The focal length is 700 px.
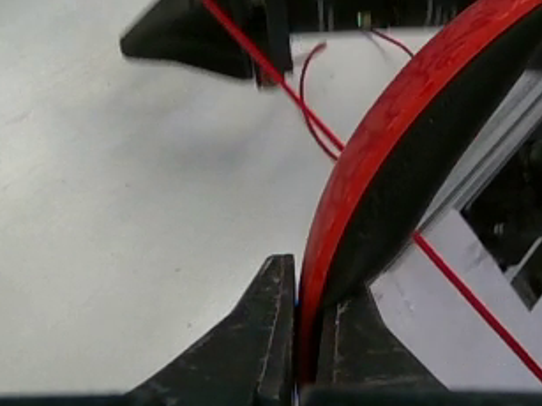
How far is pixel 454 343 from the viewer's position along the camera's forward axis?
1.814ft

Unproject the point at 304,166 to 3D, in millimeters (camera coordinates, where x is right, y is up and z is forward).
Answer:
(27, 28, 536)

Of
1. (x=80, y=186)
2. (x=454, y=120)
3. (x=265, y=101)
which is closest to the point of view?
(x=454, y=120)

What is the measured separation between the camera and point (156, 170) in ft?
1.61

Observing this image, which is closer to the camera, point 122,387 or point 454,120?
point 454,120

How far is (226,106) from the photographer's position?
0.52 m

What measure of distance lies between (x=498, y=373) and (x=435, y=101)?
512 mm

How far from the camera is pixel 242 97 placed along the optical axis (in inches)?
20.84

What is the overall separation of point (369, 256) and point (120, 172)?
38.5 centimetres

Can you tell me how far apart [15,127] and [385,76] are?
296 mm

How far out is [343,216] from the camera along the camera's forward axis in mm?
112

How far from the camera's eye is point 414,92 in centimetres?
10.8

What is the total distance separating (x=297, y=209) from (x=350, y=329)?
16.73 inches

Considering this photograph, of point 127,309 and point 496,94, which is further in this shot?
point 127,309

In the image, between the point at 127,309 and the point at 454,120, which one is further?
the point at 127,309

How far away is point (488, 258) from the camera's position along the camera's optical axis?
0.59 metres

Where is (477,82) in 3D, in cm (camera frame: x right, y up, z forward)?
(3.3, 1.9, 10.7)

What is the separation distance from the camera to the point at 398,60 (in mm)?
595

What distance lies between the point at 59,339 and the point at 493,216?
36.7 centimetres

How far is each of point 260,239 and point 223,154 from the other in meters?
0.07

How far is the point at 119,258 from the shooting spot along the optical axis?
1.535ft

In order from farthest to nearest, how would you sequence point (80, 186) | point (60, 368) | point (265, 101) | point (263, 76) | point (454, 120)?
point (265, 101), point (80, 186), point (60, 368), point (263, 76), point (454, 120)

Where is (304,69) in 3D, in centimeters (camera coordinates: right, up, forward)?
(2.8, 10.6, 55.3)
